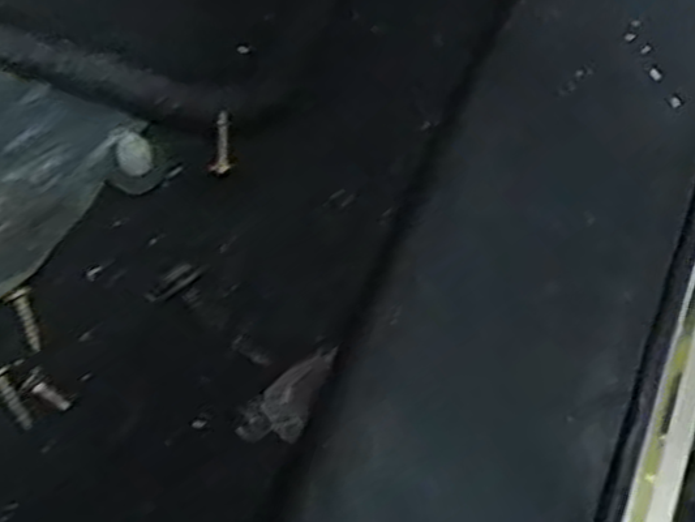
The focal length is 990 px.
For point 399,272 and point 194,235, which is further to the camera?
point 194,235

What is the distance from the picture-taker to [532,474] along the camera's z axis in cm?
21.7

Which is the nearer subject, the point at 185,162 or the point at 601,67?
the point at 601,67

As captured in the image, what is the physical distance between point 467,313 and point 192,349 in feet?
0.256

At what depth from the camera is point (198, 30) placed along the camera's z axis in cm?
29.9

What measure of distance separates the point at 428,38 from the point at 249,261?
0.291ft

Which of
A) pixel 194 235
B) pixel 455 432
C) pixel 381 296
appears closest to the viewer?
pixel 455 432

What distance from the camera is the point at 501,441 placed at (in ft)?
0.724

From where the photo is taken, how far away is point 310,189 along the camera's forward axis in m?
0.283

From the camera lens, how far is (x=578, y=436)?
220mm

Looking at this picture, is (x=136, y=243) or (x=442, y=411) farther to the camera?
(x=136, y=243)

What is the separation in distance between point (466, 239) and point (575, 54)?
5.9 centimetres

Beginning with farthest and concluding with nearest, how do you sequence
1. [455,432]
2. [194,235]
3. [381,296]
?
[194,235], [381,296], [455,432]

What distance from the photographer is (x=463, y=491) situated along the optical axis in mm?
217

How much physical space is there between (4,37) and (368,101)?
11.0 cm

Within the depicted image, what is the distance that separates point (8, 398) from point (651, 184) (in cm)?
17.1

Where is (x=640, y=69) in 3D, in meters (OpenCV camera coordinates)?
(0.075, -0.049, 0.250)

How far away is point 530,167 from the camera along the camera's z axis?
0.244 metres

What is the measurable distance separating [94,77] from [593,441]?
0.177 meters

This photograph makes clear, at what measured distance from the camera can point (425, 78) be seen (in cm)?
29.6

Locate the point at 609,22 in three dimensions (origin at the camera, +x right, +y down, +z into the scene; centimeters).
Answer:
(6.8, -6.2, 25.5)

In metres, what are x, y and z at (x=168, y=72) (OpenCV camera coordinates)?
(-0.053, -0.056, 0.295)

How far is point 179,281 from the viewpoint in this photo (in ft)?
0.885
